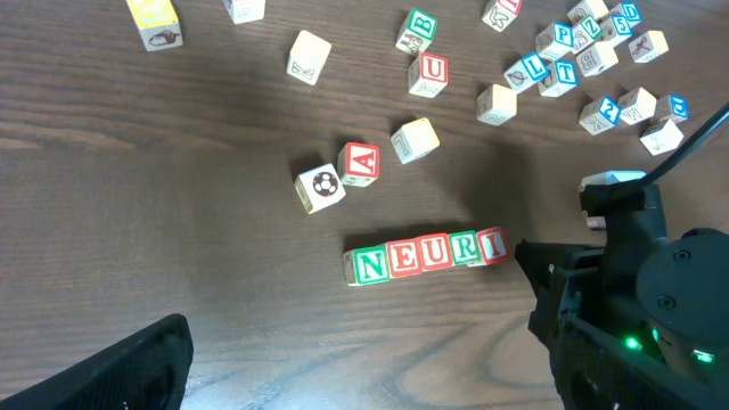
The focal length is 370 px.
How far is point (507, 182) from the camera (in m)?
0.404
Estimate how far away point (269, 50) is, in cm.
34.6
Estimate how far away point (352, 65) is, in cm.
37.2
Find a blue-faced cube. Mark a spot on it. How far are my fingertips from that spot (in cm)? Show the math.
Where the fingertips would meet: at (363, 337), depth ≈ 9.5 cm
Blue-faced cube: at (560, 81), depth ≈ 42.5 cm
Ahead = object depth − fingertip depth = 42.5 − 9.5 = 33.0 cm
Right of the fingertips ≈ 22.5 cm
Down from the fingertips ≈ -17.8 cm
Total distance = √(ahead² + right² + down²) = √(33.0² + 22.5² + (-17.8)²) = 43.7 cm
